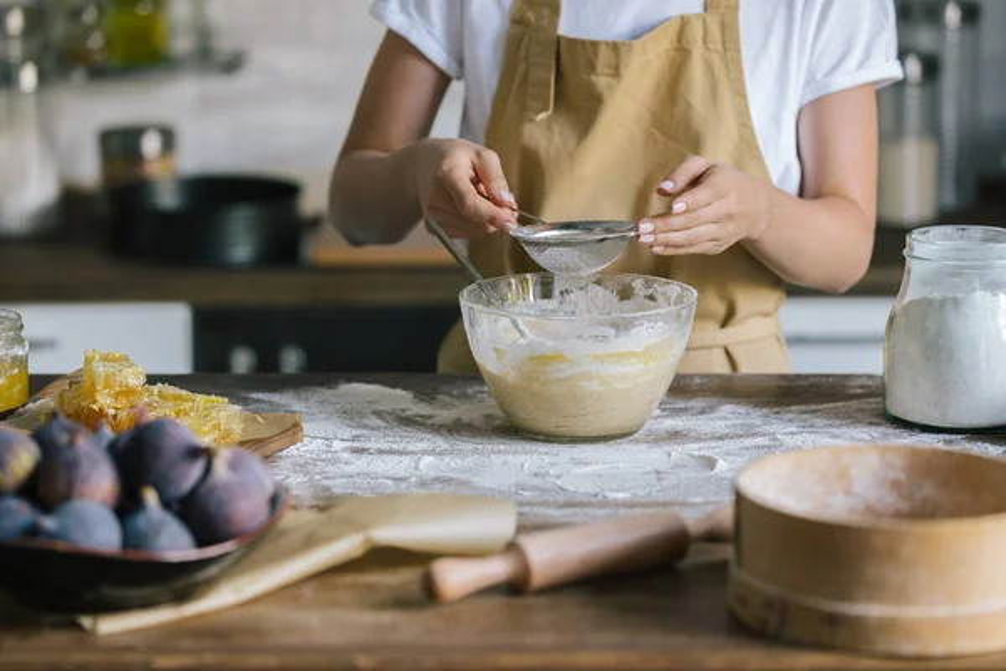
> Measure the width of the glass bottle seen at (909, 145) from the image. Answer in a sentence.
A grasp on the glass bottle seen at (909, 145) requires a jaw opening of about 0.3 feet.
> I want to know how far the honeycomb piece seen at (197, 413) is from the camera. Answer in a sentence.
The z-distance from the camera to the honeycomb piece seen at (197, 413) is 6.4 feet.
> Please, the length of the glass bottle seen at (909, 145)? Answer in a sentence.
The span of the glass bottle seen at (909, 145) along its longest direction is 0.8 feet.
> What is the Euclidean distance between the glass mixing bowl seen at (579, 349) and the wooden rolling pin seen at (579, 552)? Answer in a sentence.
The glass mixing bowl seen at (579, 349) and the wooden rolling pin seen at (579, 552) are 1.2 feet apart.
